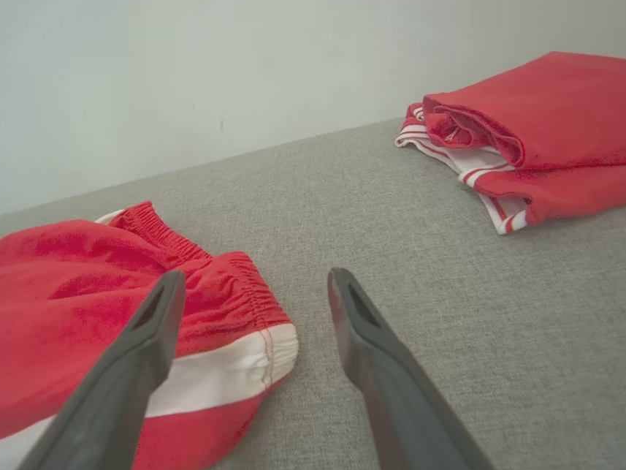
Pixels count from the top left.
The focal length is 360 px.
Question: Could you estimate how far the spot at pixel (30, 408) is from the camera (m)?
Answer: Somewhere near 0.127m.

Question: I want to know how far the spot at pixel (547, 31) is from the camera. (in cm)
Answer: Roughly 52.9cm.

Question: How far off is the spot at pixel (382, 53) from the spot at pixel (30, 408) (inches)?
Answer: I get 21.8in.

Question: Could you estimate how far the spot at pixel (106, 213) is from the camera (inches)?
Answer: Its depth is about 12.7in.

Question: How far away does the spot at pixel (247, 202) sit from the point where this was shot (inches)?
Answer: Close to 11.4in.

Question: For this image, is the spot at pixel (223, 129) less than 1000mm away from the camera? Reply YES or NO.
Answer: YES

